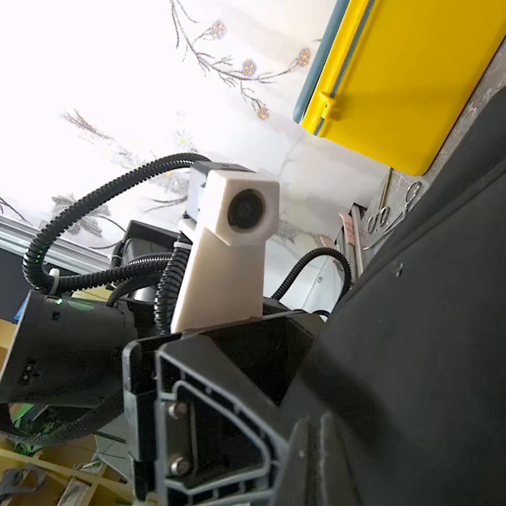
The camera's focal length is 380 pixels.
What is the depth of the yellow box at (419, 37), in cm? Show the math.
Physical size ≈ 14.3 cm
Edge pixels: (348, 5), (485, 67)
Apparent size = √((485 − 348)² + (67 − 5)²) = 150 px
Distance from the camera = focal length × physical size ÷ apparent size = 380 × 14.3 ÷ 150 = 36.2 cm
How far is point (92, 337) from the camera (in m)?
0.213
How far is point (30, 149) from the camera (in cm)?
65.9
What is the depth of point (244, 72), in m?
0.579
